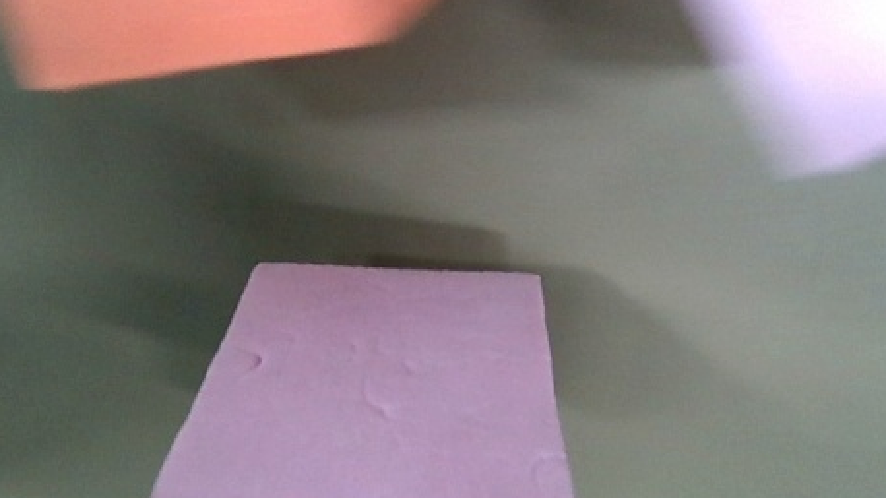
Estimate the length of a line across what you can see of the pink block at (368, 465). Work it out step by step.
Actual size ~ 6.2 cm
Opposite edges: (163, 467), (566, 464)
Size in pixels = sqrt((566 - 163)**2 + (467 - 464)**2) = 403 px
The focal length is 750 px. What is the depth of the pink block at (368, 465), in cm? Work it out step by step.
Distance from the camera = focal length * actual size / size in pixels = 750 * 6.2 / 403 = 11.5 cm
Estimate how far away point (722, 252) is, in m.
0.168
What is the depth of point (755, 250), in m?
0.166
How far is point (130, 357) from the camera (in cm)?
22.1
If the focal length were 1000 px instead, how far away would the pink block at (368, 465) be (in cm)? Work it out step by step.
Distance from the camera = focal length * actual size / size in pixels = 1000 * 6.2 / 403 = 15.4 cm
